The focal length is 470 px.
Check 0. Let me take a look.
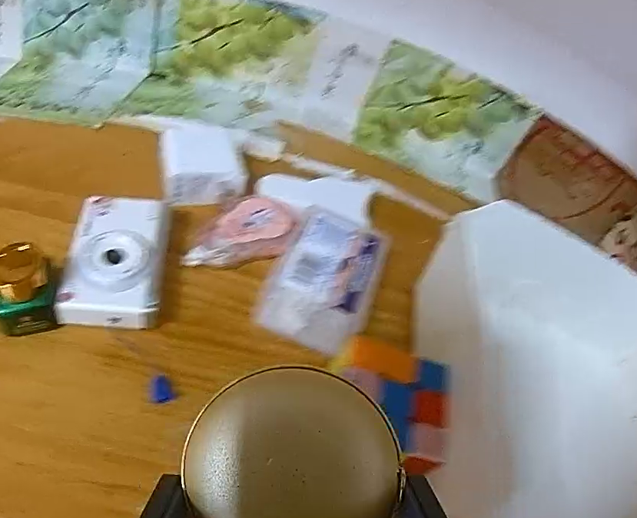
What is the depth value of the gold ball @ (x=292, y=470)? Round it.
10 centimeters, roughly.
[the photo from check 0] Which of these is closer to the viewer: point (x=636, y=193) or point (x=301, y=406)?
It's point (x=301, y=406).
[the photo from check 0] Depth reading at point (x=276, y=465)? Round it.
Close to 10 centimeters.
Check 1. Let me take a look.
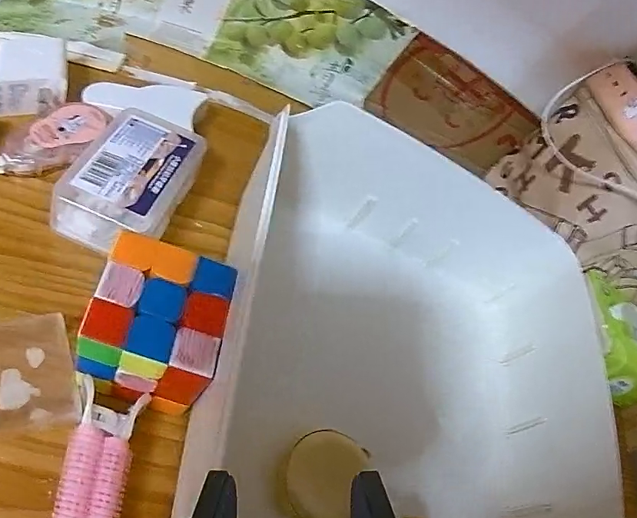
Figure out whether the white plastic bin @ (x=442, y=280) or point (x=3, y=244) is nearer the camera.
Looks like point (x=3, y=244).
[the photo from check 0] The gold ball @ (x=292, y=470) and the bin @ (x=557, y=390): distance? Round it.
Straight line: 30 centimeters.
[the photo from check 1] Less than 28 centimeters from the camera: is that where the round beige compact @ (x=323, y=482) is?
Yes
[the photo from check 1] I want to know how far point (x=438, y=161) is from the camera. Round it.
Around 29 centimeters.
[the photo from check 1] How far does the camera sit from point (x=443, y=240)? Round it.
The depth is 35 centimeters.
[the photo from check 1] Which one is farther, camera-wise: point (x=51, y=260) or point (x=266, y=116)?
Point (x=266, y=116) is deeper.
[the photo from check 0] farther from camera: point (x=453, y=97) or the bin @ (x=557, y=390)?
Point (x=453, y=97), I'd say.
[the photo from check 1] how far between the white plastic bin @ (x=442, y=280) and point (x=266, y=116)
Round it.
Around 19 centimeters.
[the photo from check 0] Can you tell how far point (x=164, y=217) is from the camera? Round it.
I'd say 29 centimeters.
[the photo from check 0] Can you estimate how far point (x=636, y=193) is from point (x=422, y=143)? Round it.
About 26 centimeters, straight-line.
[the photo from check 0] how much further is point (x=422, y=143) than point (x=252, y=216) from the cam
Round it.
Looks like 16 centimeters.
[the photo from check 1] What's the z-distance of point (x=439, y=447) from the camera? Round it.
Around 27 centimeters.
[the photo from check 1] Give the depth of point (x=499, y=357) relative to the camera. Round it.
Depth: 35 centimeters.
